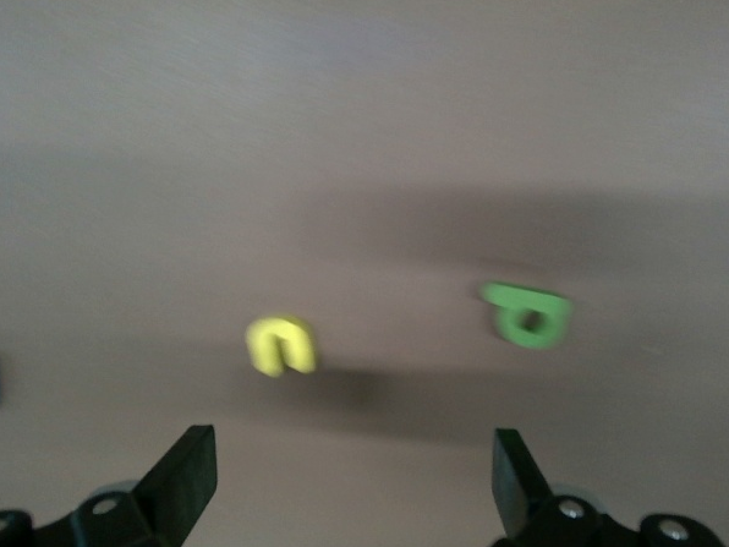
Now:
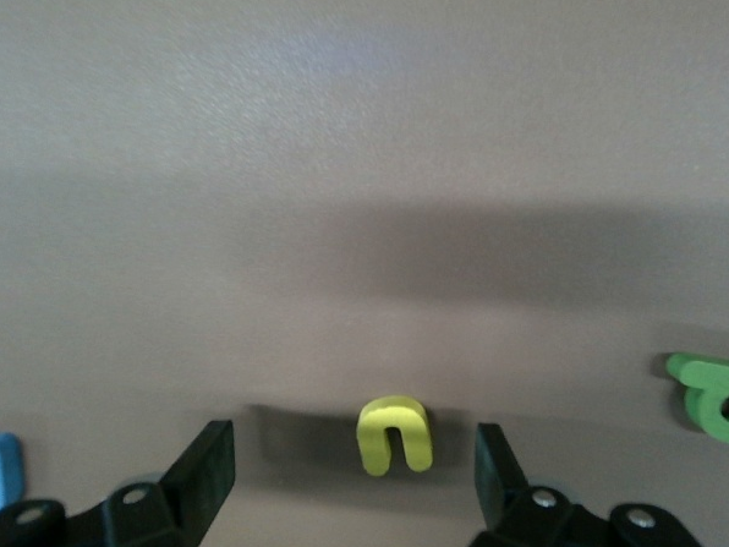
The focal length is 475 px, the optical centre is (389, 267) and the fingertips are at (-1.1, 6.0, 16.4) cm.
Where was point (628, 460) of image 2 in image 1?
[455, 363]
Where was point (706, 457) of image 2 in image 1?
[510, 359]
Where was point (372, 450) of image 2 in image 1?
[266, 354]
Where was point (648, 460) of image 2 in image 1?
[471, 362]
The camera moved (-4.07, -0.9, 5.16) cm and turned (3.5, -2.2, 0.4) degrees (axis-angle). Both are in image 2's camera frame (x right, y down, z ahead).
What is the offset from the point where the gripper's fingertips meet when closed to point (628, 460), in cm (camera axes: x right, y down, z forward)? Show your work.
In image 1: (455, 363)
Lens distortion: small
Corrected for the turn = (455, 363) rotated by (-3.5, 2.2, -0.4) degrees = (476, 394)
Shift in x = 476 - 628 = -152 px
Pixels from centre = 476 - 389 = 87 px
Depth = (focal length * move right - pixels from centre * move ahead) / shift = (475 * (-4.07) - 87 * 5.16) / (-152) = (-1933.25 - 448.92) / (-152) = -2382.17 / (-152) = 15.7 cm
Right of the camera ≈ 8.0 cm
Down from the camera ≈ 6.5 cm
From the fingertips = (right, down, depth) - fingertips = (8.0, 6.5, 15.7) - (-1.1, 6.0, 16.4) = (9.1, 0.5, -0.7) cm
Would closing now pinch that exact spot? no
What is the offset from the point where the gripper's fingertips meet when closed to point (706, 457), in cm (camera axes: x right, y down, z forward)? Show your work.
In image 1: (510, 359)
Lens distortion: small
Corrected for the turn = (510, 359) rotated by (-3.5, 2.2, -0.4) degrees = (532, 390)
Shift in x = 532 - 706 = -174 px
Pixels from centre = 532 - 389 = 143 px
Depth = (focal length * move right - pixels from centre * move ahead) / shift = (475 * (-4.07) - 143 * 5.16) / (-174) = (-1933.25 - 737.88) / (-174) = -2671.13 / (-174) = 15.4 cm
Right of the camera = (x - centre x) * depth / focal length = (706 - 389) * 15.4 / 475 = 10.3 cm
Down from the camera = (y - centre y) * depth / focal length = (457 - 267) * 15.4 / 475 = 6.2 cm
From the fingertips = (right, down, depth) - fingertips = (10.3, 6.2, 15.4) - (-1.1, 6.0, 16.4) = (11.4, 0.2, -1.0) cm
Would closing now pinch that exact spot? no
